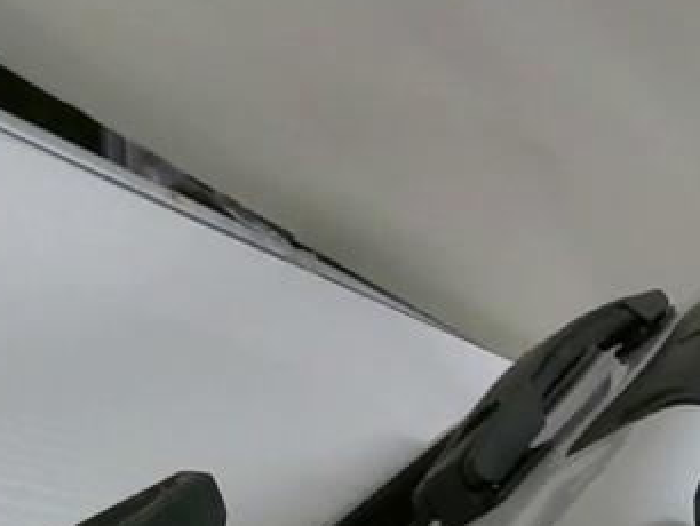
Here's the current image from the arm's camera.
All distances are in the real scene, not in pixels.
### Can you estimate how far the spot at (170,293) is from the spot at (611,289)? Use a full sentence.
The vector from the spot at (611,289) to the spot at (170,293) has a length of 35 cm.

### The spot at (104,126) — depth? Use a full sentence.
The spot at (104,126) appears at a camera distance of 48 cm.

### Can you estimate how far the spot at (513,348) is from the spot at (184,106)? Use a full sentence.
The spot at (184,106) and the spot at (513,348) sit about 33 cm from each other.

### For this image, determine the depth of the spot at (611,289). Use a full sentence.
The spot at (611,289) lies at roughly 65 cm from the camera.

